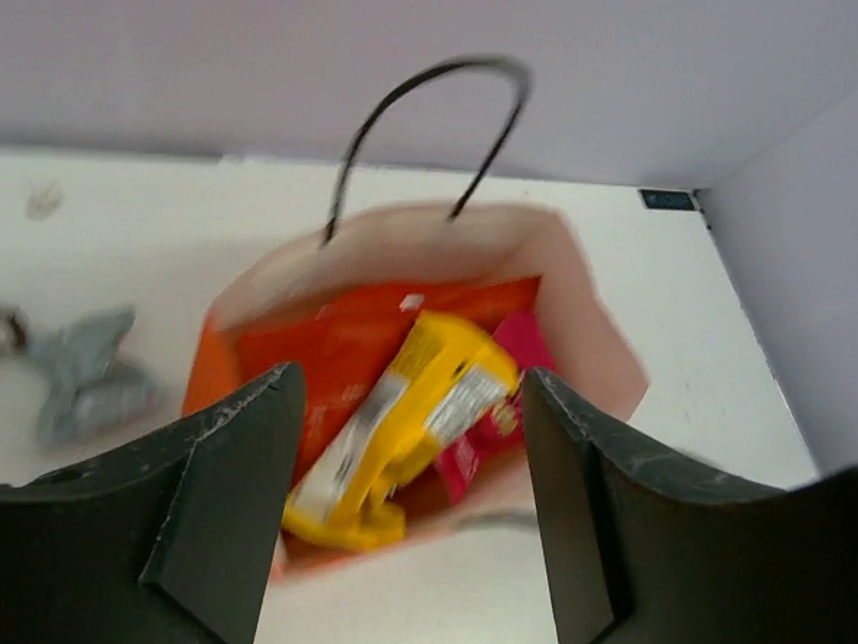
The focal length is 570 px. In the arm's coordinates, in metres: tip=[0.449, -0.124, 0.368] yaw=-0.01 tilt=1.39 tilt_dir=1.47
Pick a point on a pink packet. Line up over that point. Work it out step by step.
Pink packet: pixel (496, 431)
Spot straight below the gripper: (227, 527)
Error right in the image ≈ 0.116 m
Error up in the image ≈ 0.037 m
Image right, in the arm's axes = (cos(yaw), sin(yaw)) = (cos(-0.01), sin(-0.01)) = (1.000, -0.010)
Image up, in the arm's axes = (-sin(yaw), cos(yaw)) = (0.010, 1.000)
Move = error right × image right + error up × image up = 0.116 × (1.000, -0.010) + 0.037 × (0.010, 1.000) = (0.116, 0.036) m
Target = tip + move = (0.449, -0.124) + (0.116, 0.036) = (0.565, -0.088) m
Distance to move = √(0.116² + 0.036²) = 0.121 m
Lined up before moving (within 0.02 m)? 0.121 ≥ 0.02, so no
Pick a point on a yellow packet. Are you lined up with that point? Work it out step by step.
Yellow packet: pixel (449, 373)
Spot straight below the gripper: (227, 527)
Error right in the image ≈ 0.065 m
Error up in the image ≈ 0.051 m
Image right, in the arm's axes = (cos(yaw), sin(yaw)) = (cos(-0.01), sin(-0.01)) = (1.000, -0.010)
Image up, in the arm's axes = (-sin(yaw), cos(yaw)) = (0.010, 1.000)
Move = error right × image right + error up × image up = 0.065 × (1.000, -0.010) + 0.051 × (0.010, 1.000) = (0.066, 0.050) m
Target = tip + move = (0.449, -0.124) + (0.066, 0.050) = (0.515, -0.074) m
Distance to move = √(0.066² + 0.050²) = 0.083 m
Lined up (within 0.02 m)? 0.083 ≥ 0.02, so no
